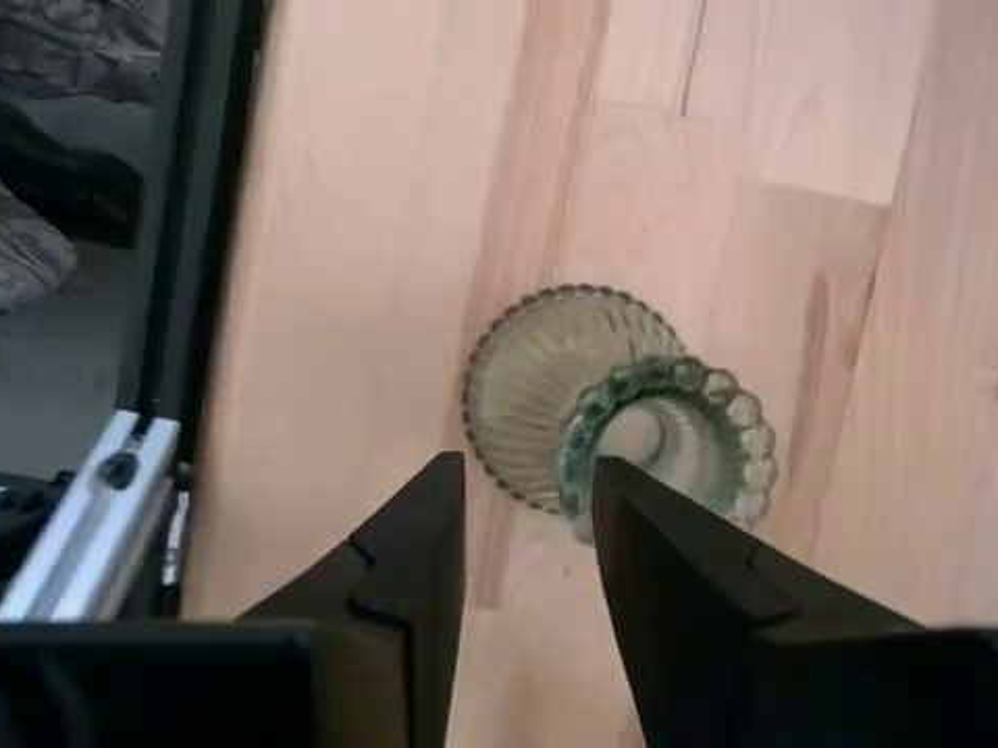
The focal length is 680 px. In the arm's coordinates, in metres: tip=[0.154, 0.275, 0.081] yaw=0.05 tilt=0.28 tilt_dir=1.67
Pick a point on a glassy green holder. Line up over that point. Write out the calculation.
Glassy green holder: pixel (574, 362)
Spot straight below the gripper: (514, 416)
Gap right in the picture ≈ 0.017 m
Gap up in the picture ≈ 0.015 m
Picture right, in the arm's axes = (cos(yaw), sin(yaw)) = (cos(0.05), sin(0.05)) = (0.999, 0.050)
Picture up, in the arm's axes = (-sin(yaw), cos(yaw)) = (-0.050, 0.999)
Move = gap right × picture right + gap up × picture up = 0.017 × (0.999, 0.050) + 0.015 × (-0.050, 0.999) = (0.016, 0.016) m
Goal = tip + move = (0.154, 0.275) + (0.016, 0.016) = (0.170, 0.291) m
Length of the move = √(0.016² + 0.016²) = 0.023 m
Lined up already (within 0.02 m)? 0.023 ≥ 0.02, so no
